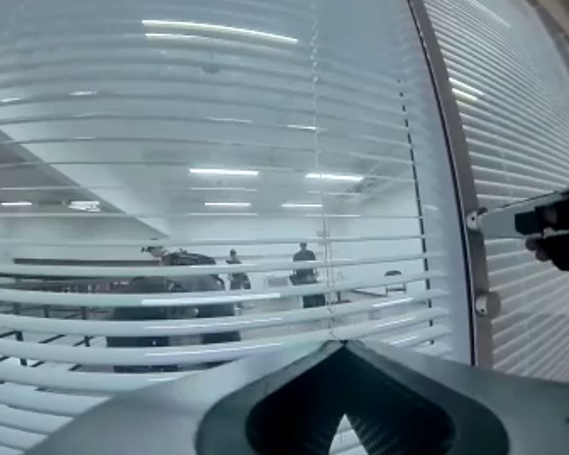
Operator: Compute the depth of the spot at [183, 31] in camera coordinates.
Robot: I'd say 8.8 inches.
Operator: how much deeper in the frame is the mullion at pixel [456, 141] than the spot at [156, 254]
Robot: 2.3 inches.
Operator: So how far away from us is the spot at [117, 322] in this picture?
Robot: It's 7.0 inches away.
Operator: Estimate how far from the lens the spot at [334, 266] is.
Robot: 8.8 inches, roughly.
